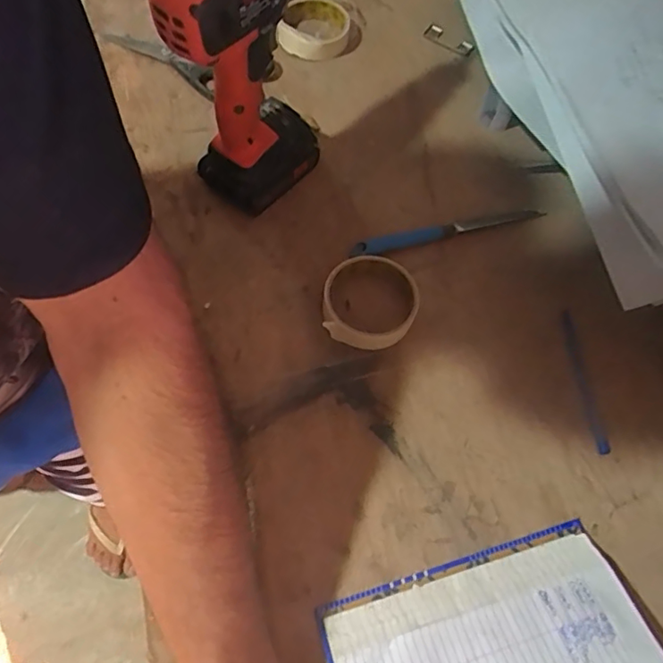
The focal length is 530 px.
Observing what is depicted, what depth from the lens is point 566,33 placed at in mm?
444

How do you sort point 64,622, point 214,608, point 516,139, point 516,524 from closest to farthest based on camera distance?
point 214,608 → point 516,524 → point 516,139 → point 64,622

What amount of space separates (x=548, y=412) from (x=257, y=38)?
383 mm

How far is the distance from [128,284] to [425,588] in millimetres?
302

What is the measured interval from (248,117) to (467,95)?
303 mm

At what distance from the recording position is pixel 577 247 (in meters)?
0.522

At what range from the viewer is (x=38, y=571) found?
1.109m

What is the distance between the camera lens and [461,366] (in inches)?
18.63

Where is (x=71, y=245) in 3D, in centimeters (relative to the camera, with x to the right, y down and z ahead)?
(-10.1, -3.4, 20.5)

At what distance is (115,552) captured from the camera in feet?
3.617

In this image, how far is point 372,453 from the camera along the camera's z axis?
0.427 m

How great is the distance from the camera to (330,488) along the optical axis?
1.350 feet

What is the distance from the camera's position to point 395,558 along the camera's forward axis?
1.289 feet

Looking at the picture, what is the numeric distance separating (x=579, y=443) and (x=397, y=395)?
0.511ft

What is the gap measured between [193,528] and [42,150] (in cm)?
18.7

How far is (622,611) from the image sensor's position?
0.366 meters

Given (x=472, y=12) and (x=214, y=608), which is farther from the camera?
(x=472, y=12)

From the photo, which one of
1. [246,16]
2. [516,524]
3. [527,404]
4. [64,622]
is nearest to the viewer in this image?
[246,16]

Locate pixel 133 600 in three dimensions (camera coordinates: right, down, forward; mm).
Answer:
(-404, 549, 1075)

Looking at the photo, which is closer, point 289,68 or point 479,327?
point 479,327

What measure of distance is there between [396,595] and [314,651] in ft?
0.223

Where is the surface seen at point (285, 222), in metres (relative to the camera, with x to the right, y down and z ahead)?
(-0.046, -0.108, 0.522)

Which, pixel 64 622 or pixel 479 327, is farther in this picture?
pixel 64 622
